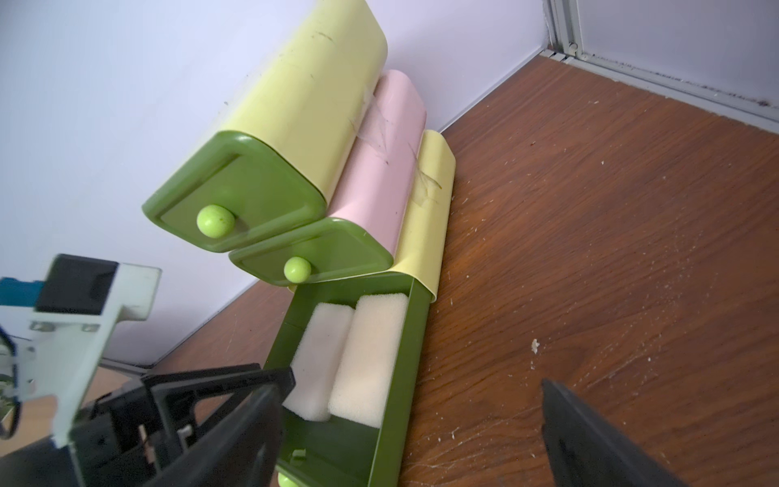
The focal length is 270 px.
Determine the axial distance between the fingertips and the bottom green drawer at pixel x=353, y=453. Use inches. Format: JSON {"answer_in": 3.4}
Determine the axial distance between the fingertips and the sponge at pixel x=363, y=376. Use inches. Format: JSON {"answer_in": 4.9}
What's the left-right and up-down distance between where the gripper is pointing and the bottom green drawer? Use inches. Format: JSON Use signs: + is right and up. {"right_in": -1.8, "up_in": -7.7}
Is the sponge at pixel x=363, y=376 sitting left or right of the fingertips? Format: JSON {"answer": "left"}
